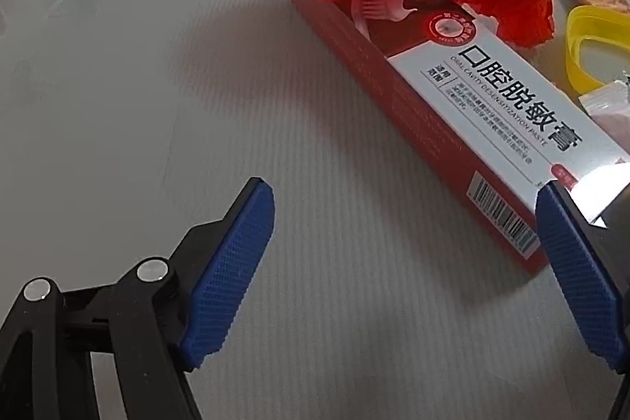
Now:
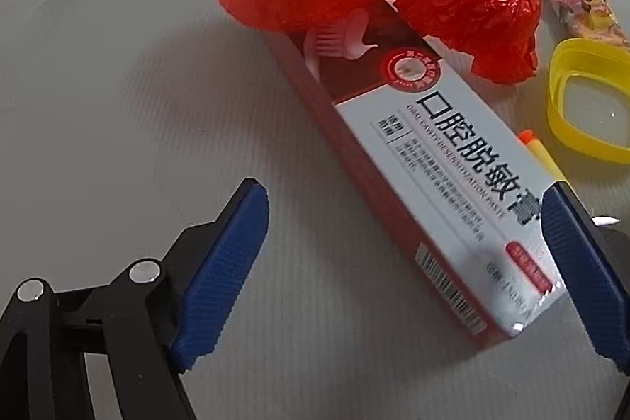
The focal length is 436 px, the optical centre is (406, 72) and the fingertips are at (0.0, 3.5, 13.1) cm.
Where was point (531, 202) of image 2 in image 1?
[567, 133]
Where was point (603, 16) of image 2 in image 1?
out of view
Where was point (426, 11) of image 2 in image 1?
out of view
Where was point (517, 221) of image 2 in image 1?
[558, 147]
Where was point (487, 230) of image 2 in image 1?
[534, 155]
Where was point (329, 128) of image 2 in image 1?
[377, 83]
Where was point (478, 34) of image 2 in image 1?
out of view
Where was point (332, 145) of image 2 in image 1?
[377, 99]
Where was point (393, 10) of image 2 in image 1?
out of view
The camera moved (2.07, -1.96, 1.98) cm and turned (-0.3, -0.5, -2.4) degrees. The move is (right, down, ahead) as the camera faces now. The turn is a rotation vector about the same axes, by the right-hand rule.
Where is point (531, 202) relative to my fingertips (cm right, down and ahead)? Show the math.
In image 1: (567, 133)
Lens distortion: too large to triangulate
Estimated depth ≈ 14.2 cm
Right of the camera ≈ 4.3 cm
Down from the camera ≈ 4.5 cm
From the fingertips = (right, down, depth) - fingertips = (4.3, 4.5, 14.2) - (0.0, 3.5, 13.1) = (4.3, 1.0, 1.1) cm
Between the fingers? maybe
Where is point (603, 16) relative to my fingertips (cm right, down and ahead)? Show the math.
In image 1: out of view, so can't triangulate
Estimated depth ≈ 25.4 cm
Right of the camera ≈ 12.5 cm
Down from the camera ≈ -3.5 cm
From the fingertips = (right, down, depth) - fingertips = (12.5, -3.5, 25.4) - (0.0, 3.5, 13.1) = (12.5, -7.0, 12.3) cm
Between the fingers? no
